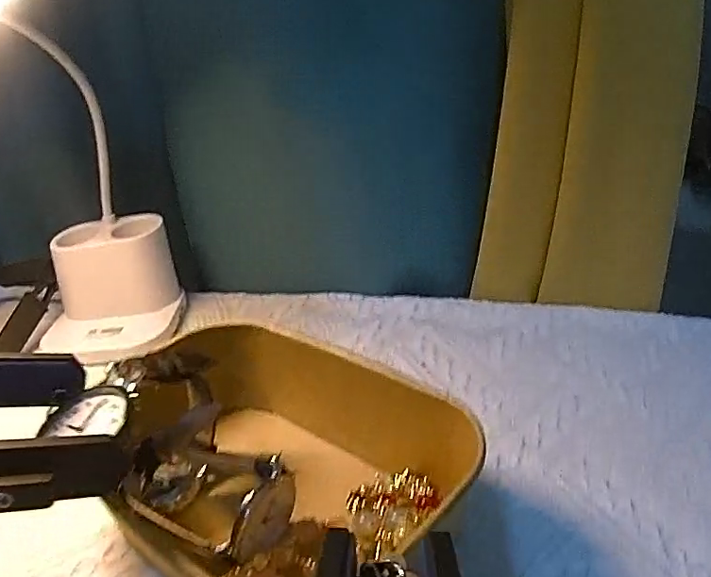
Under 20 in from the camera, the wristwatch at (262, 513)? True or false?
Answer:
true
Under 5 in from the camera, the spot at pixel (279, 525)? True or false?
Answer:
false
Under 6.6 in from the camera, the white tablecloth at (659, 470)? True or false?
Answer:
false
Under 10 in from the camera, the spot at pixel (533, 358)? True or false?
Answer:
false
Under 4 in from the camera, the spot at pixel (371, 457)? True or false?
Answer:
false
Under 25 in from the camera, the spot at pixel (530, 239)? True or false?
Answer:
true
